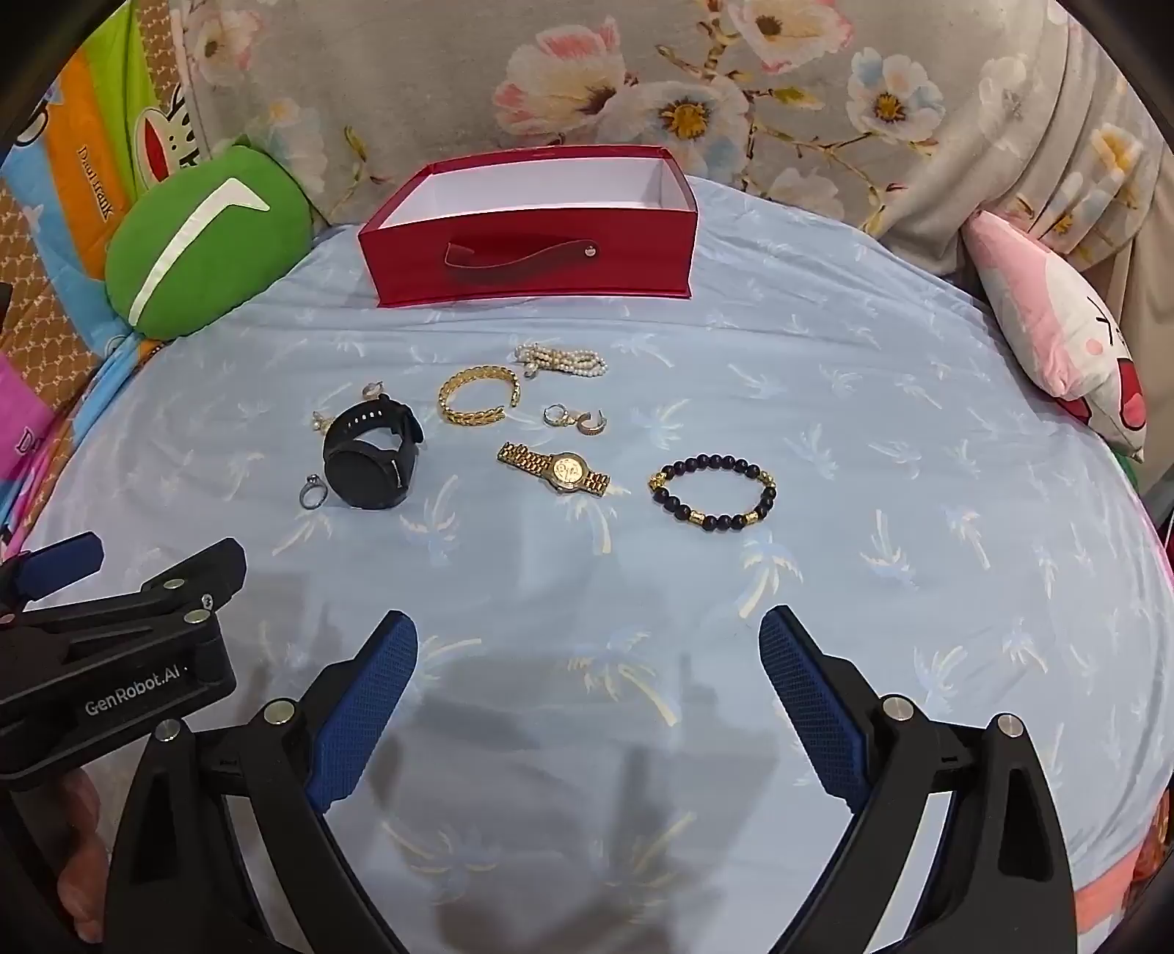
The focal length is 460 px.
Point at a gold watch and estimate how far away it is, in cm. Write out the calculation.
Position in the image: (564, 472)
Edge pixels: (502, 462), (609, 479)
Apparent span = √((609 - 502)² + (479 - 462)²) = 108 px
Actual span ≈ 6.5 cm
Depth = focal length · actual span / apparent span = 460 · 6.5 / 108 = 27.7 cm
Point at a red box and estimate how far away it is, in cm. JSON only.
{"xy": [552, 220], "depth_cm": 34.7}
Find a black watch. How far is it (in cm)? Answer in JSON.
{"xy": [373, 478], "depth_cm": 23.0}
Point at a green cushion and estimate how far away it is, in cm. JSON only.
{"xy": [238, 249], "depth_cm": 43.8}
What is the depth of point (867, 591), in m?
0.214
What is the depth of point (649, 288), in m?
0.411
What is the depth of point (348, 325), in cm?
39.2
